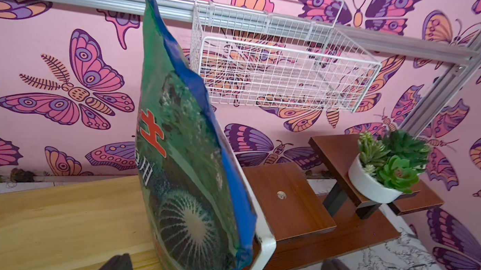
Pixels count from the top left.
To move the succulent pot located at (383,195) off the picture by the shortest route, should it be slid right or left?
[A] left
[B] right
B
If the image were flipped top to bottom before planning, on which side, left or right, would the succulent pot located at (383,195) appear?
[A] left
[B] right
B
